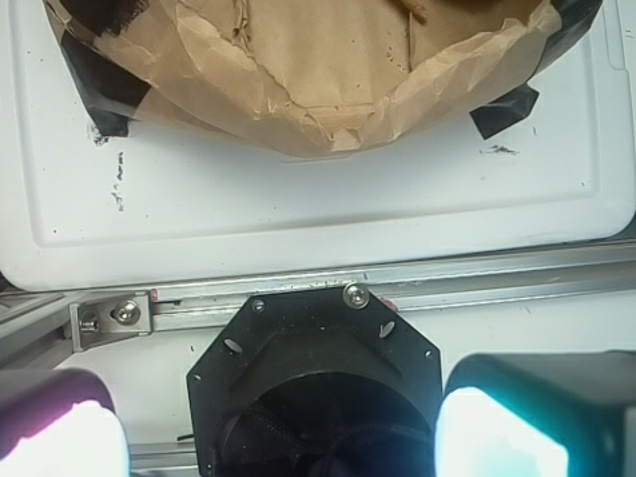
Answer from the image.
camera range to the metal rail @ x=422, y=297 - 298 mm.
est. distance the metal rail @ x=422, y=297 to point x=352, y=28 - 177 mm.
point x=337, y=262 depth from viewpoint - 287 mm.
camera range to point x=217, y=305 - 286 mm.
